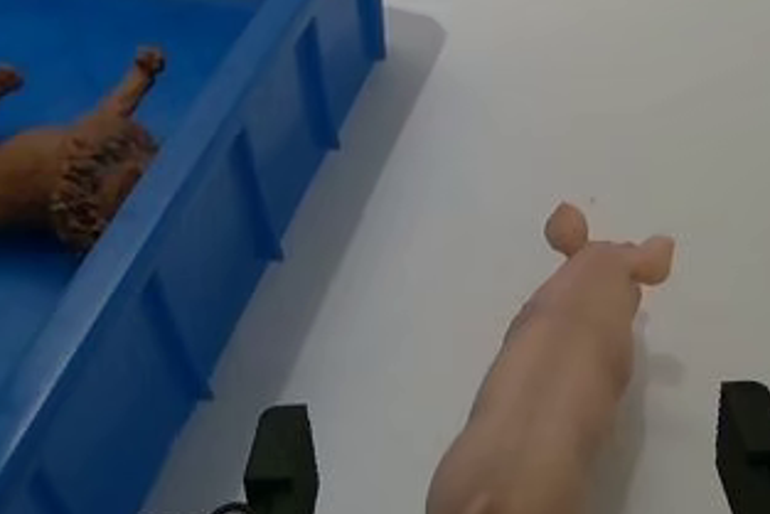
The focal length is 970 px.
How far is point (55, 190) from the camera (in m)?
0.256
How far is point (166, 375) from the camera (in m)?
0.224
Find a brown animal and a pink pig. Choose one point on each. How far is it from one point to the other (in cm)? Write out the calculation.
Brown animal: at (62, 180), depth ≈ 25.5 cm
Pink pig: at (510, 480), depth ≈ 18.8 cm
Offset in the image plane ≈ 13.0 cm
Depth offset = 25.5 - 18.8 = 6.7 cm
Straight-line distance = sqrt(offset in the image plane^2 + depth offset^2) = sqrt(13.0^2 + 6.7^2) = 14.6 cm
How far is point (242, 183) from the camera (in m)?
0.245
